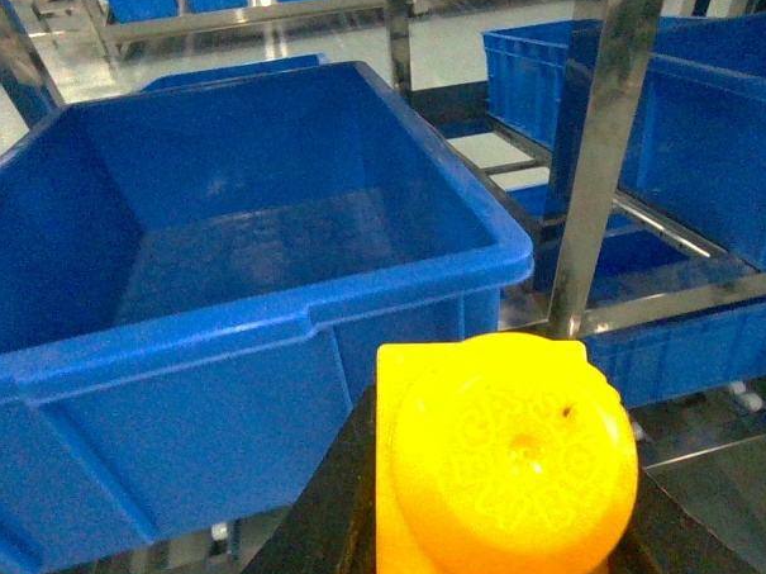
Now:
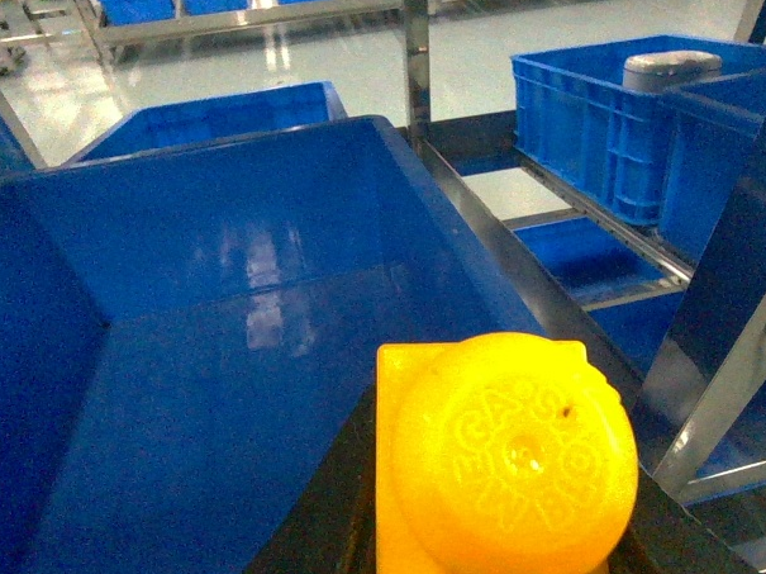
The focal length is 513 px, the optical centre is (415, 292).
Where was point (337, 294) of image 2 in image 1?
[326, 210]
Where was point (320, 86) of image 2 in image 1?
[315, 57]
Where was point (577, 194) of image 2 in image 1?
[536, 145]
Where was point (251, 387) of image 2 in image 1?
[257, 270]
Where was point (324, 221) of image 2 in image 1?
[316, 149]
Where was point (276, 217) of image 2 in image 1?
[277, 145]
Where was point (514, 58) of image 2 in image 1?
[484, 33]
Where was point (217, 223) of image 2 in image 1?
[229, 149]
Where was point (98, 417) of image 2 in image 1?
[137, 292]
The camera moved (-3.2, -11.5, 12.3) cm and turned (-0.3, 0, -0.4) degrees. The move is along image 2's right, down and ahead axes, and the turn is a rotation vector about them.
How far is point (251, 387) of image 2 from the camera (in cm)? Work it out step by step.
Match in image 1: (257, 270)
Lens distortion: small
With the camera's turn undone = (257, 270) rotated by (0.3, 0, 0.4) degrees = (257, 266)
Disparity in y = 266 - 387 = -121 px
Pixels from centre = 266 - 292 = -26 px
Depth = (focal length * move down - pixels from centre * move ahead) / disparity = (513 * (-11.5) - (-26) * 12.3) / (-121) = (-5899.5 - (-319.8)) / (-121) = -5579.7 / (-121) = 46.1 cm
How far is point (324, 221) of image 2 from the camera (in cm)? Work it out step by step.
Match in image 1: (316, 149)
Lens distortion: small
With the camera's turn undone = (316, 149) rotated by (0.3, 0, 0.4) degrees = (317, 145)
Disparity in y = 145 - 221 = -76 px
Pixels from centre = 145 - 292 = -147 px
Depth = (focal length * move down - pixels from centre * move ahead) / disparity = (513 * (-11.5) - (-147) * 12.3) / (-76) = (-5899.5 - (-1808.1)) / (-76) = -4091.4 / (-76) = 53.8 cm
